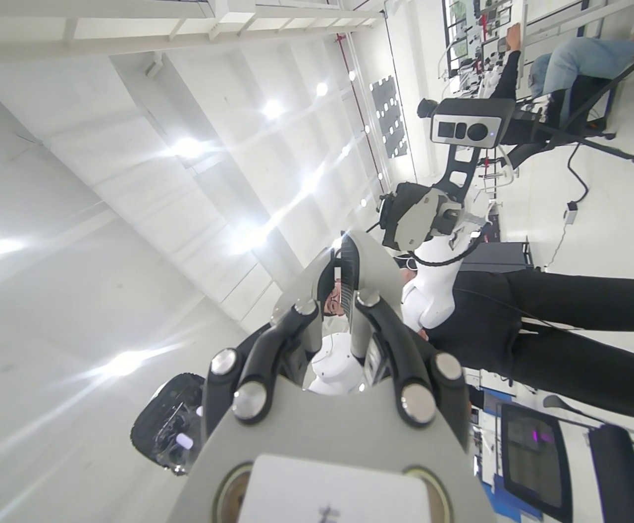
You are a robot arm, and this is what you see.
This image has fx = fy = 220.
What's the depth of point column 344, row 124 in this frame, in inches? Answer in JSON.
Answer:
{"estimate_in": 206.5}
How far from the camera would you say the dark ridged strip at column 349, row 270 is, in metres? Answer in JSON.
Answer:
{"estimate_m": 0.106}
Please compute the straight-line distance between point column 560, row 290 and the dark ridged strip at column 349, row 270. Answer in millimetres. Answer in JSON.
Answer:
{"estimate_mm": 826}
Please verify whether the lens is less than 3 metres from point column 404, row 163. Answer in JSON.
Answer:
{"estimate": false}
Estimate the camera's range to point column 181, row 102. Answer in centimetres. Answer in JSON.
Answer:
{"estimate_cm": 311.7}
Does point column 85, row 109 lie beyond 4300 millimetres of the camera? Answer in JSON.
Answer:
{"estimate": false}
